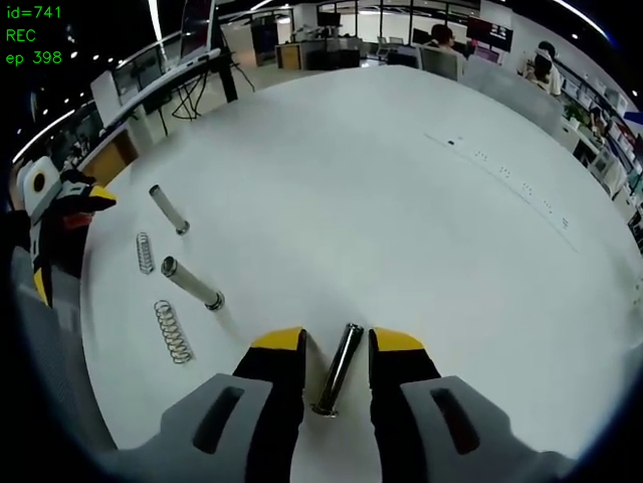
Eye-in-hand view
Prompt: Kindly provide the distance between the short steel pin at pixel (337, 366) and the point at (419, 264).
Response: Approx. 0.093 m

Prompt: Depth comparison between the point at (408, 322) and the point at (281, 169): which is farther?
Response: The point at (281, 169)

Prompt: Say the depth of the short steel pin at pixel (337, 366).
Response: Approx. 0.105 m

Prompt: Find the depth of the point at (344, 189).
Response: Approx. 0.197 m

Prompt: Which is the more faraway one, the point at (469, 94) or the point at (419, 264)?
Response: The point at (469, 94)

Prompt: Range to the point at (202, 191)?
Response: Approx. 0.212 m

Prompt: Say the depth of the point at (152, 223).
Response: Approx. 0.190 m

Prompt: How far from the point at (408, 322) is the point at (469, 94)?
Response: Approx. 0.765 m

